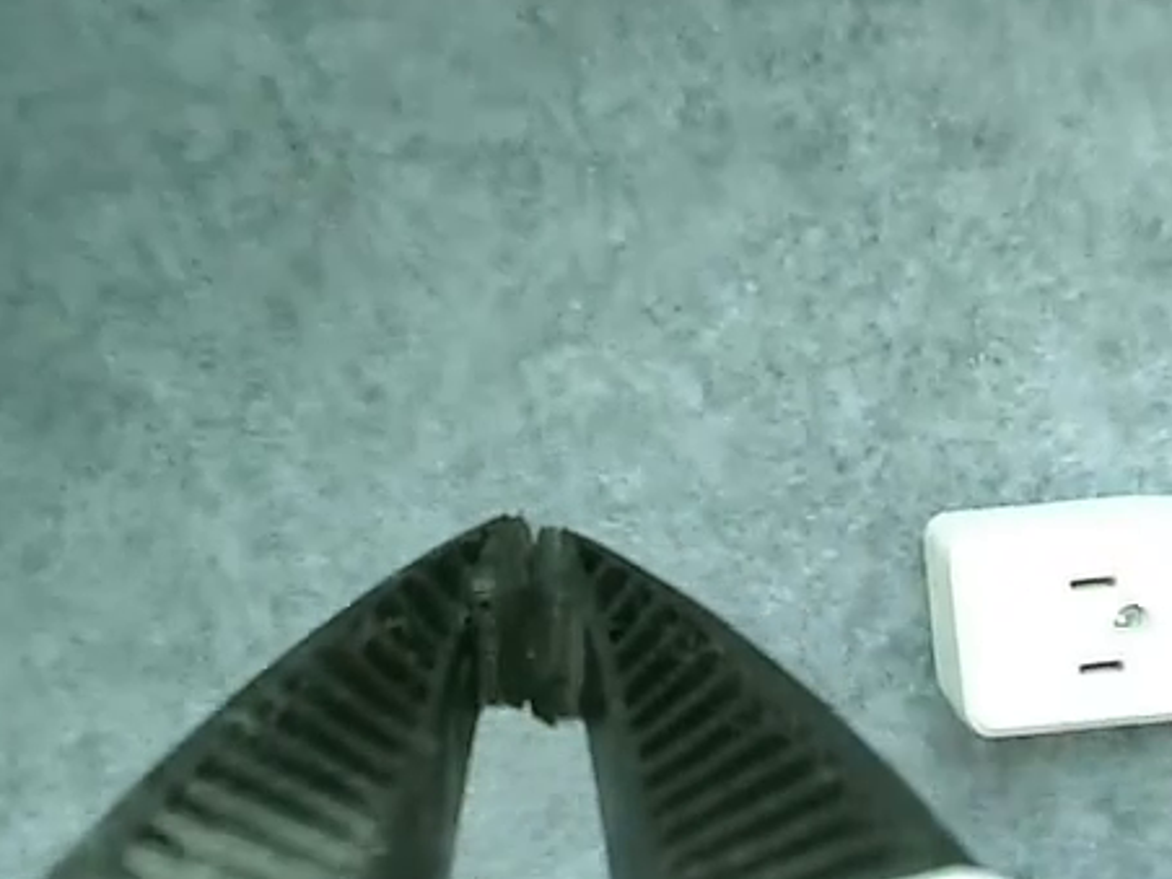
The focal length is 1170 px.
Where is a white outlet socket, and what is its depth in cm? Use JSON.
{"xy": [1111, 613], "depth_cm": 16.7}
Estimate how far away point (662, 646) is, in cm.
11.1
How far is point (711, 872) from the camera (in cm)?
8.5
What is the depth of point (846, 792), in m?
0.092
